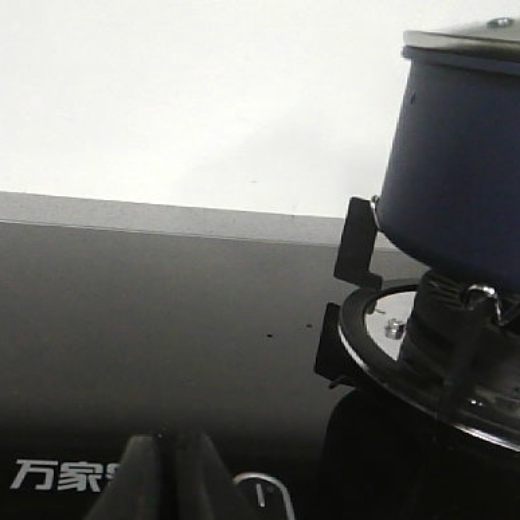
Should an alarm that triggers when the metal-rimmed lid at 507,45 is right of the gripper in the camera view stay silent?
no

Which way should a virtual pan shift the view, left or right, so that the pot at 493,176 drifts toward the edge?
left

